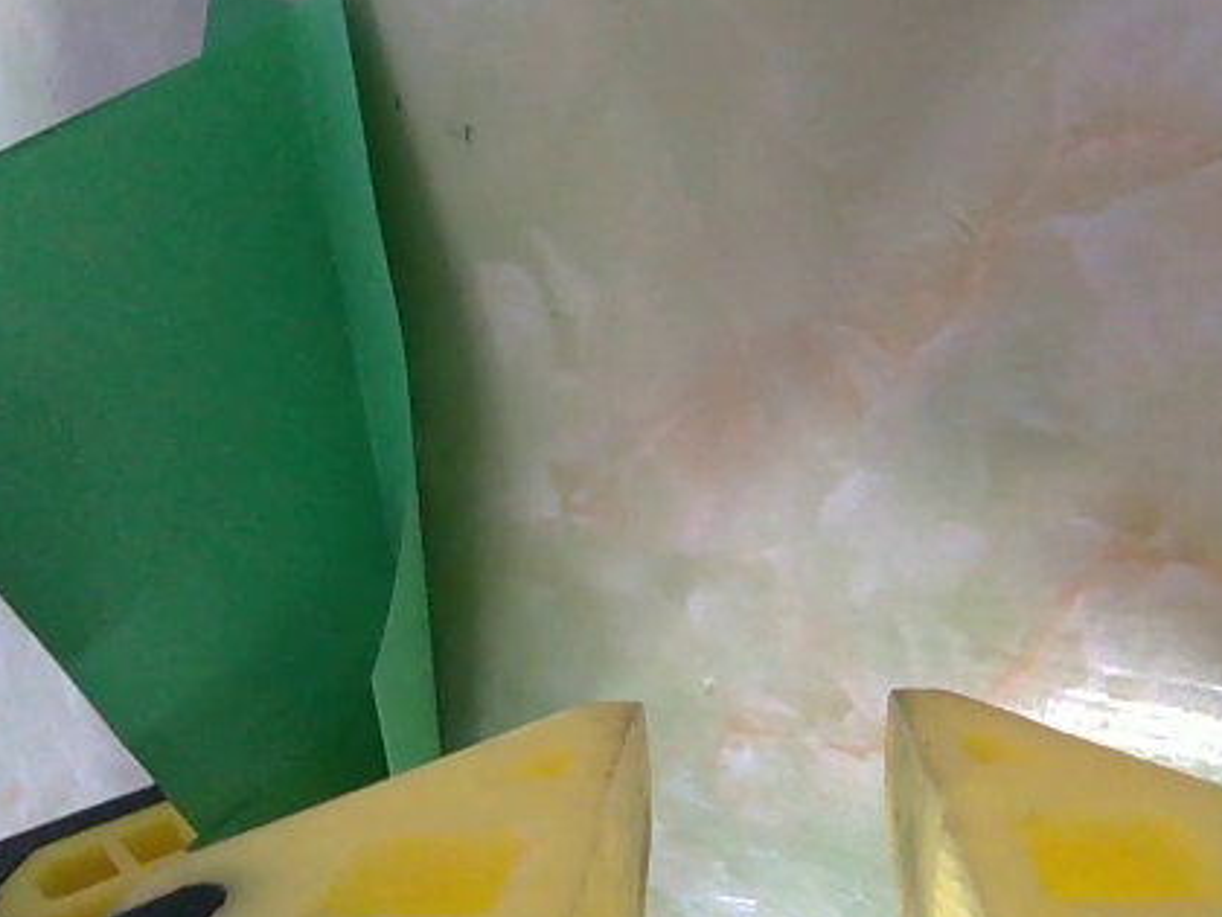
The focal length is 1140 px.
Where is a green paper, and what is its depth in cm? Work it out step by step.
Position in the image: (112, 344)
Edges: (64, 126), (187, 817)
Size in the image = √((187 - 64)² + (817 - 126)²) = 702 px
Real size ≈ 10.3 cm
Depth = focal length · real size / size in the image = 1140 · 10.3 / 702 = 16.7 cm
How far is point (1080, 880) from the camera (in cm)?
6.6
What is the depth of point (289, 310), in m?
0.171
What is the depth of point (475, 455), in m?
0.169
